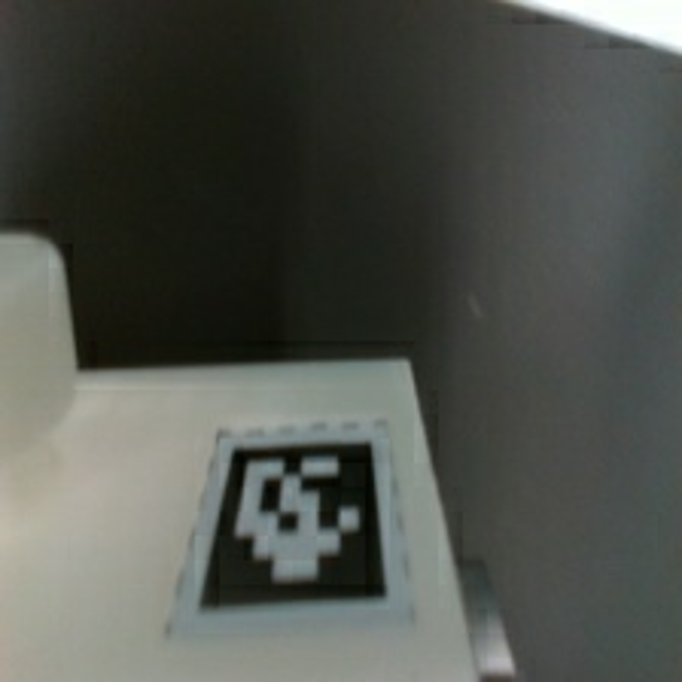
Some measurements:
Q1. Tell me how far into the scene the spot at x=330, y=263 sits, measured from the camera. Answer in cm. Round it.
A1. In this image, the depth of the spot at x=330, y=263 is roughly 12 cm.

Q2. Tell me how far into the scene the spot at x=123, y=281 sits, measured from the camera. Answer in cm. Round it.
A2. In this image, the depth of the spot at x=123, y=281 is roughly 12 cm.

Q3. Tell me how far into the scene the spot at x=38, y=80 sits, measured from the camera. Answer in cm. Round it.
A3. In this image, the depth of the spot at x=38, y=80 is roughly 11 cm.

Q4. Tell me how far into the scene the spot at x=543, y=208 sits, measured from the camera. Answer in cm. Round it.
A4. In this image, the depth of the spot at x=543, y=208 is roughly 12 cm.

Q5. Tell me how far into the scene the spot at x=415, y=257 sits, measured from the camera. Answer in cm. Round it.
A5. In this image, the depth of the spot at x=415, y=257 is roughly 12 cm.

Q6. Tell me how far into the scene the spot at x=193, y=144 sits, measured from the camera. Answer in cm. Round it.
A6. In this image, the depth of the spot at x=193, y=144 is roughly 11 cm.

